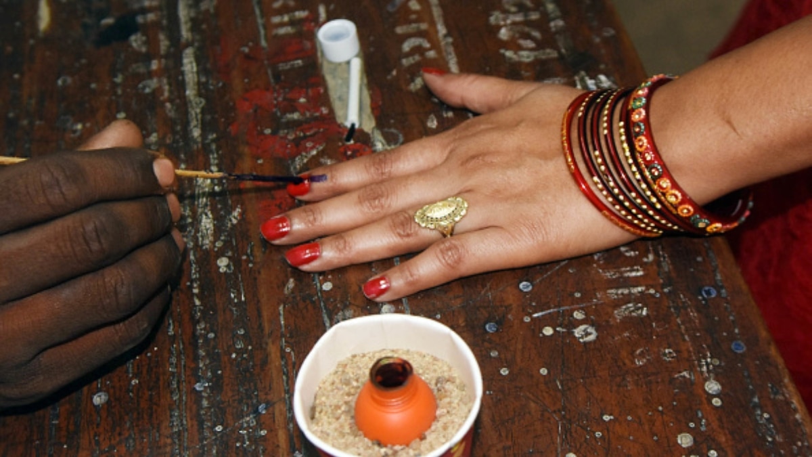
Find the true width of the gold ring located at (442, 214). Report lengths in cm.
Something like 1.7 cm.
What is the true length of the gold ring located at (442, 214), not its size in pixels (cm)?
It's 2.5 cm long.
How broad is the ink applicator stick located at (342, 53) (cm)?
Looks like 1.9 cm.
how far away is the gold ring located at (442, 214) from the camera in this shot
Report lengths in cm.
Around 55.7 cm.
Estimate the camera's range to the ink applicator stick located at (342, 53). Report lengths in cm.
Close to 63.0 cm.
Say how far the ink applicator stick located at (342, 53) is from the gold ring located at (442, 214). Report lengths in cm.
I get 12.4 cm.
